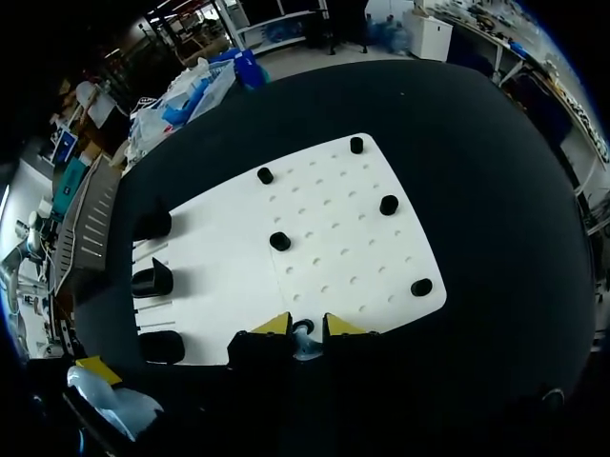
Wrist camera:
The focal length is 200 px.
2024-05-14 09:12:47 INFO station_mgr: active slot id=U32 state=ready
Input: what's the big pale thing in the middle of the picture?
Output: It's a white board with rows of shallow dimples across part of it.
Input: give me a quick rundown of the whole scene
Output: A wide-angle wrist view looks down on a dark table holding a white board with rows of shallow dimples and several black pegs. The gripper's yellow-tipped fingers are at the bottom of the frame. A cluttered workshop or lab with benches and plastic bags fills the background.
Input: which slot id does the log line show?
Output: The log shows slot id U32.
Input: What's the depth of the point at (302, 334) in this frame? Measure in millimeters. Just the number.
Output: 111
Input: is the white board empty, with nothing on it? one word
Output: No
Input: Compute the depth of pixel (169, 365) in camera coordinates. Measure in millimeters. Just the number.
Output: 141
